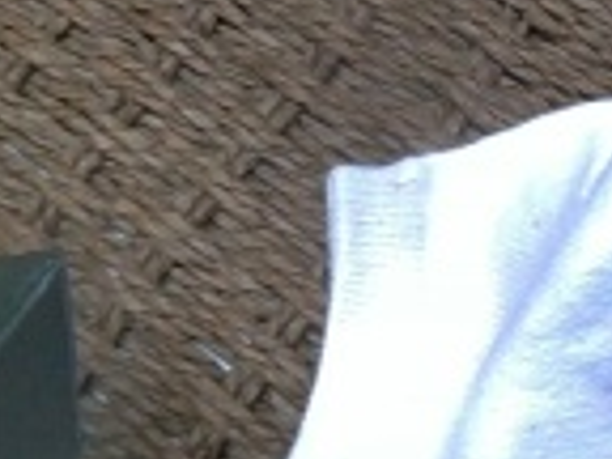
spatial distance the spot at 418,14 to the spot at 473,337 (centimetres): 6.5
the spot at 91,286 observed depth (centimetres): 17.6
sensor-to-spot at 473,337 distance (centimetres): 15.4
